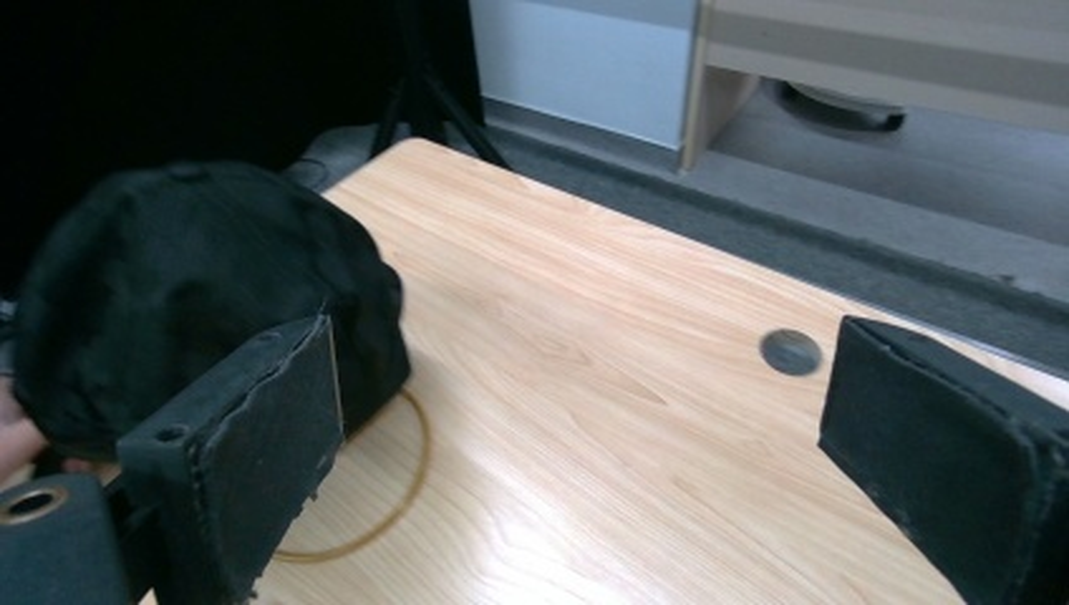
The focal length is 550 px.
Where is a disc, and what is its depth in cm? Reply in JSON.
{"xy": [790, 351], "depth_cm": 46.4}
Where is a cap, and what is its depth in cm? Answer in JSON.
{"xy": [190, 291], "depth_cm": 22.7}
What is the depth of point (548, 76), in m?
1.677
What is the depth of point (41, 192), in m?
1.183
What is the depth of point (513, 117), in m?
1.846
